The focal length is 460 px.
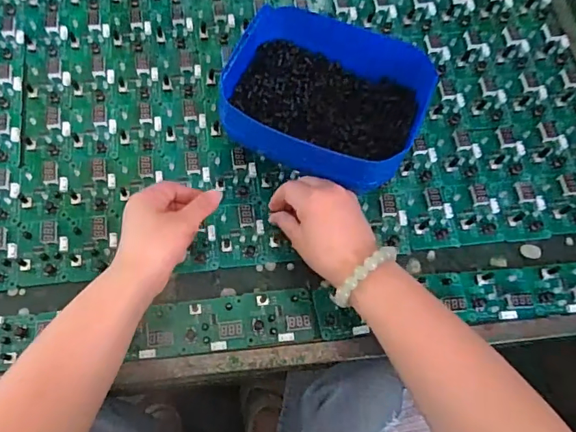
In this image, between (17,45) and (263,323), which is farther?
(17,45)

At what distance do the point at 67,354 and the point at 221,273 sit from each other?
7.38 inches

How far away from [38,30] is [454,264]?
1.728 ft

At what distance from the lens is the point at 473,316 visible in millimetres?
464

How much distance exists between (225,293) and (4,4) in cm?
43.0

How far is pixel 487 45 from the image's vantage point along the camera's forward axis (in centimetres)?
58.9

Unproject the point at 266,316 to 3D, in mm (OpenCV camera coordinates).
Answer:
(-22, 97, 434)

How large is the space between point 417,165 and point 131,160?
307 millimetres

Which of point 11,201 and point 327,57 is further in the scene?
point 327,57

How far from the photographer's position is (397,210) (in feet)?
1.61

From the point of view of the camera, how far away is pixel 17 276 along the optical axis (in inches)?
16.14

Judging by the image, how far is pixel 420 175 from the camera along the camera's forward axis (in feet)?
1.69

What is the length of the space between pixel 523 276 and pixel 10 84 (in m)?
0.57

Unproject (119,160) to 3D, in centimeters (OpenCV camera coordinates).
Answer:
(-18.0, -5.9, 47.2)

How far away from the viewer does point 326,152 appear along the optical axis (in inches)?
17.83

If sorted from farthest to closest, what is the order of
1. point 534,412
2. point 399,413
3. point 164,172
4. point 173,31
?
point 173,31
point 164,172
point 399,413
point 534,412

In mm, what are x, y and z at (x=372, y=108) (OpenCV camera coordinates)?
(82, -108, 485)

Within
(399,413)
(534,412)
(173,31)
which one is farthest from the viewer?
(173,31)

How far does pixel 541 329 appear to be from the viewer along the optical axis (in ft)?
1.50

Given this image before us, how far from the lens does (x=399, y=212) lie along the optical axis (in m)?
0.49

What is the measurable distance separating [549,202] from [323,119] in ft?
0.82

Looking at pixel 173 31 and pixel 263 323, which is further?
pixel 173 31

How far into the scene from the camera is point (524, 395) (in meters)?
0.33
